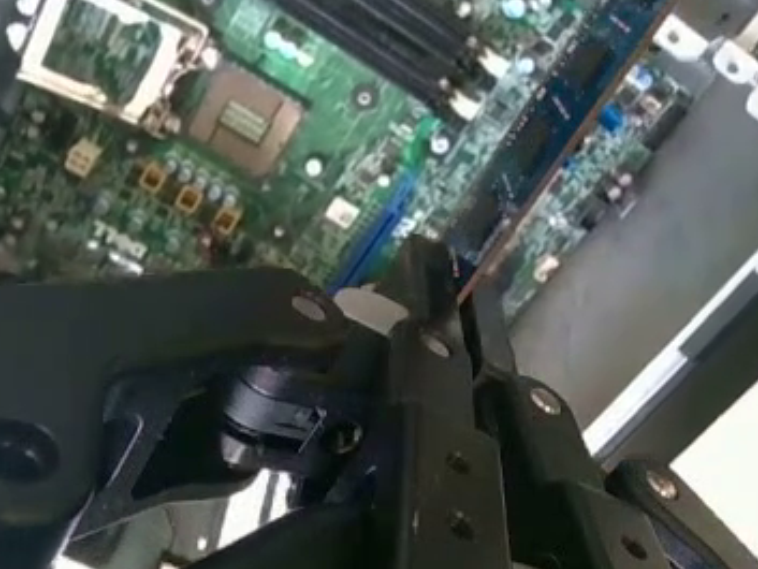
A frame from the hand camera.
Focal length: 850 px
A grasp on the processor chip seen at (248, 121) requires a jaw opening of about four centimetres.
